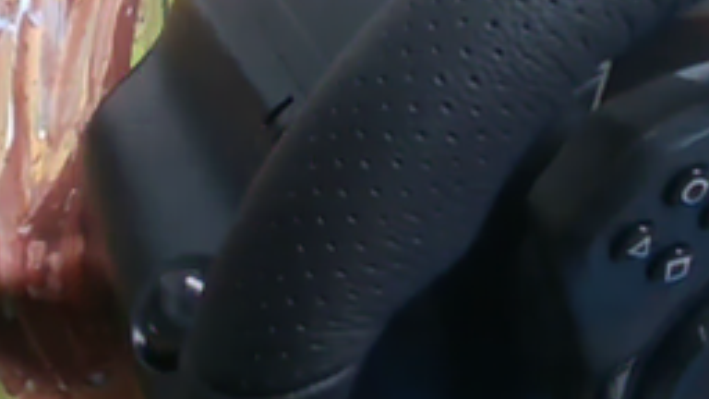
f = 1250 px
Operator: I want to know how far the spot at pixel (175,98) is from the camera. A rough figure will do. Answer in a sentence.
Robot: The camera sees the spot at pixel (175,98) at a depth of 37 cm.
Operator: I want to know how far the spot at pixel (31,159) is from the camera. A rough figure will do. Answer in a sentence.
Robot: The camera sees the spot at pixel (31,159) at a depth of 48 cm.
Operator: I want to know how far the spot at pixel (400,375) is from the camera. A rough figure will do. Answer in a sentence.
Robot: The camera sees the spot at pixel (400,375) at a depth of 32 cm.
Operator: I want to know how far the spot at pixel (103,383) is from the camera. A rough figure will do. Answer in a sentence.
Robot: The camera sees the spot at pixel (103,383) at a depth of 44 cm.
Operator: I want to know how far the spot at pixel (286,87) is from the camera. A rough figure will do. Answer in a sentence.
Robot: The camera sees the spot at pixel (286,87) at a depth of 33 cm.
